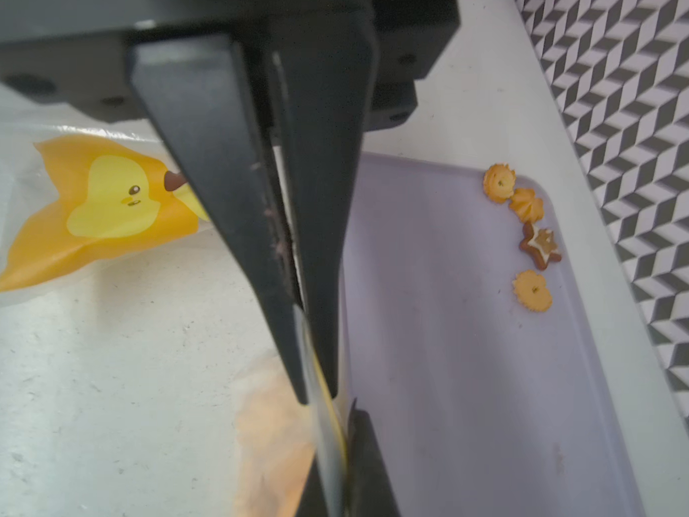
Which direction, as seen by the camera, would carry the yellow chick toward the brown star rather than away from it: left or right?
right
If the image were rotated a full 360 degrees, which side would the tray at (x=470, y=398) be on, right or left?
right
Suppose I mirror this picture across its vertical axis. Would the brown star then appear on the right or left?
left
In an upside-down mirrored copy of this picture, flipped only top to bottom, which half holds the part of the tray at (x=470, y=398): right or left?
right
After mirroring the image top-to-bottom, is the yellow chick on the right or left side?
left
